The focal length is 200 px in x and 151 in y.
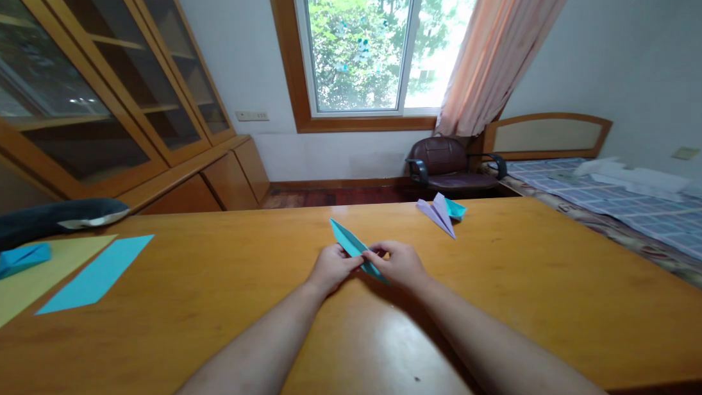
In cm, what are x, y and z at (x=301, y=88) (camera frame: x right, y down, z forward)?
(-35.7, -103.8, 138.0)

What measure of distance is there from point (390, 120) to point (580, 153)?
169.4 centimetres

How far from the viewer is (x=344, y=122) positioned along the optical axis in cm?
161.5

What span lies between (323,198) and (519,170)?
163.9 centimetres

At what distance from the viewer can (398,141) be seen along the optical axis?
1.78 m

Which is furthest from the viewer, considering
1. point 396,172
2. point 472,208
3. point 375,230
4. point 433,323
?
point 396,172

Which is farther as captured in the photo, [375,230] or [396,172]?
[396,172]

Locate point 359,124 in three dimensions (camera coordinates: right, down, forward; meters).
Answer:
(0.067, -0.819, 1.642)

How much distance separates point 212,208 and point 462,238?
47.31 inches

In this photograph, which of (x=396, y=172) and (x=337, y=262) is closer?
(x=337, y=262)

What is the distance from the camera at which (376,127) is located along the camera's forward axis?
1.68 m

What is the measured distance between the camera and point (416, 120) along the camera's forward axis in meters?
1.66

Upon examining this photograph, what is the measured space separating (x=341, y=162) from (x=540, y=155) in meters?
1.72

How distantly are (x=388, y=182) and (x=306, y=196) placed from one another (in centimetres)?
84.0

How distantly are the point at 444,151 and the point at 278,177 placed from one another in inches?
61.78

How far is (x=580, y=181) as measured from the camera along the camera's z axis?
1.39 metres

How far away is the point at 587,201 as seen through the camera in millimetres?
1157

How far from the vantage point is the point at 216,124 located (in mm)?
1502

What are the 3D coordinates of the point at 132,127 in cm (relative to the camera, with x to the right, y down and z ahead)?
(-86.5, -36.8, 76.1)

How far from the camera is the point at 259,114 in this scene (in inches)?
59.01

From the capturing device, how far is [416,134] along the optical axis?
1752mm

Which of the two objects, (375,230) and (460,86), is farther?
(460,86)

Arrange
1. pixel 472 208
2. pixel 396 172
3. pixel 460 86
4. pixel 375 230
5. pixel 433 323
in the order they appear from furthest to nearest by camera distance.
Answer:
pixel 396 172, pixel 460 86, pixel 472 208, pixel 375 230, pixel 433 323
